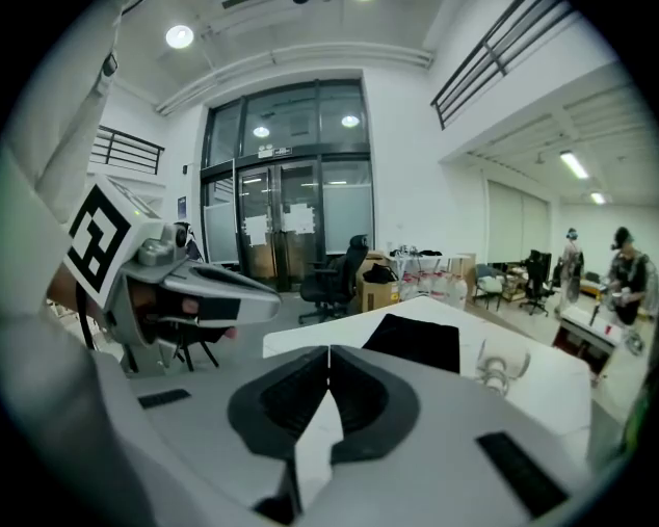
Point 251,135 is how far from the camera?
240.4 centimetres or so.
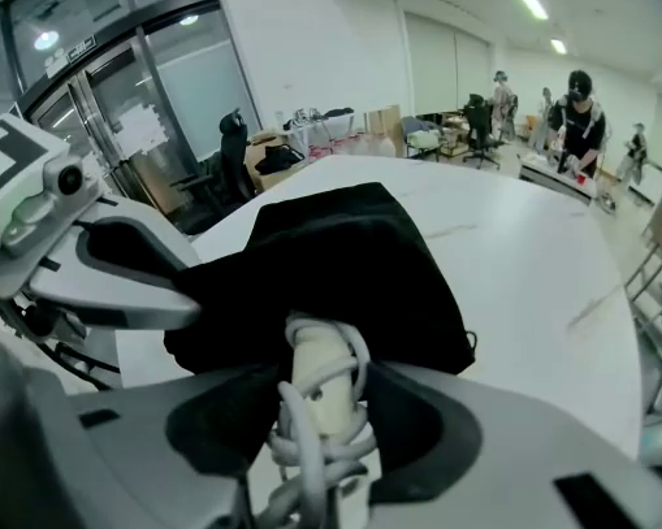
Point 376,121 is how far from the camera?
202.2 centimetres or so.
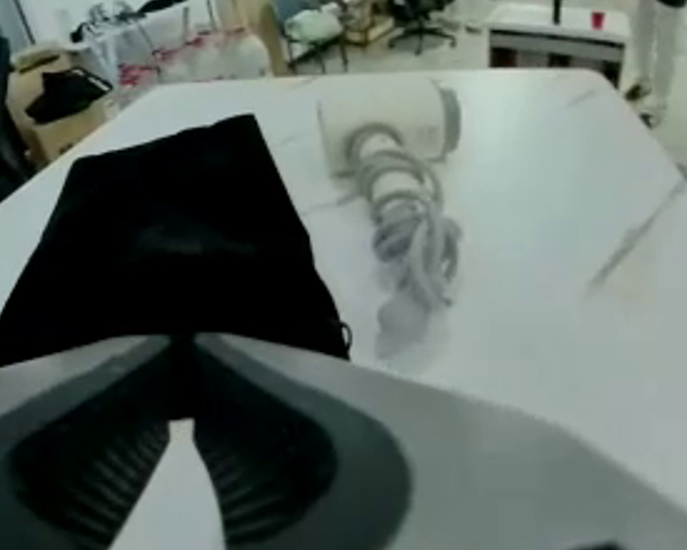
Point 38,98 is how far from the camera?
125.7 centimetres or so.
